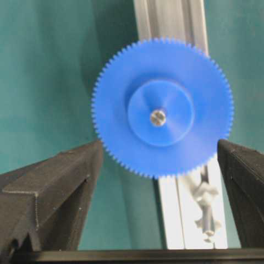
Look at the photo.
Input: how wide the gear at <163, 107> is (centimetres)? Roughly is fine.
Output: roughly 13 centimetres
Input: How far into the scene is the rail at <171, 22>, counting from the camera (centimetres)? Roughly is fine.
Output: roughly 32 centimetres
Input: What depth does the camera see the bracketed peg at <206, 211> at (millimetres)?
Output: roughly 348 millimetres
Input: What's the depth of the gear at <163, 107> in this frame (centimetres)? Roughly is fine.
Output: roughly 30 centimetres
